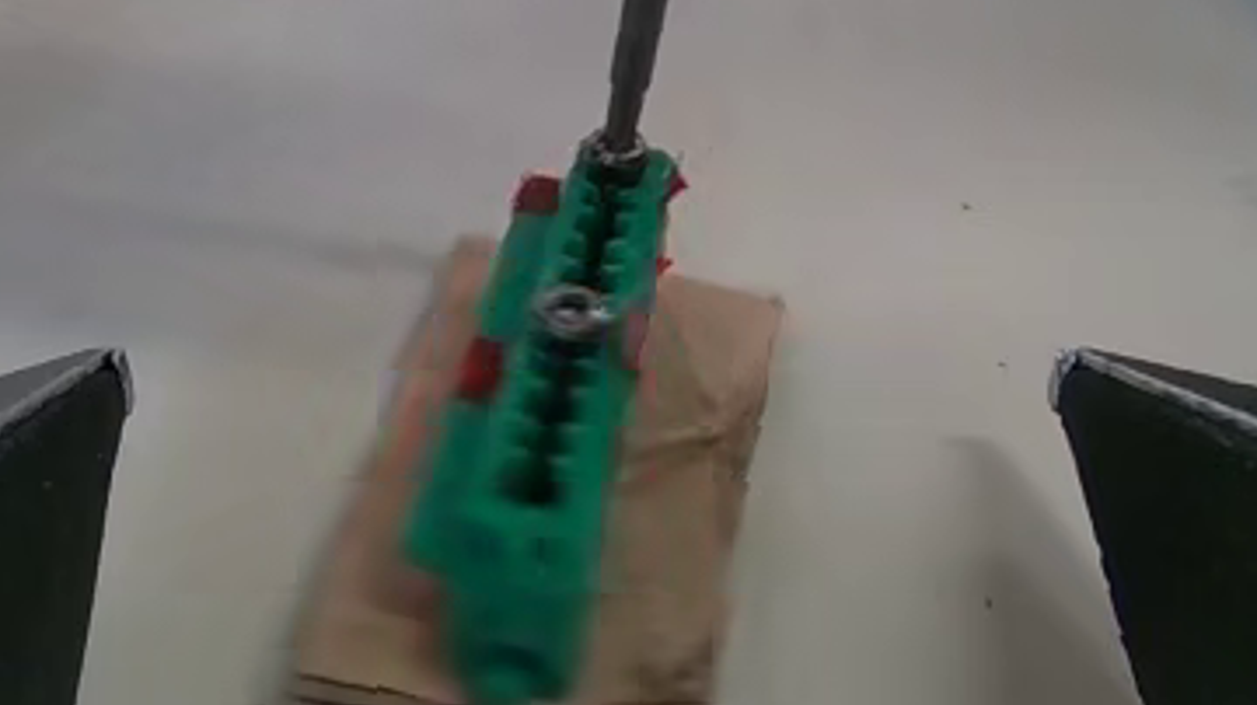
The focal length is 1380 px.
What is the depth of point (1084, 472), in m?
0.10
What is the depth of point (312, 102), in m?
0.14
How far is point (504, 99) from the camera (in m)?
0.15
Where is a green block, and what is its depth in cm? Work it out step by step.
Position in the image: (508, 514)
Edges: (448, 406), (619, 440)
Span in the image = √((619 - 448)² + (440 - 406)²) = 174 px
Physical span ≈ 1.2 cm
Depth = focal length × physical span / span in the image = 1380 × 1.2 / 174 = 9.5 cm
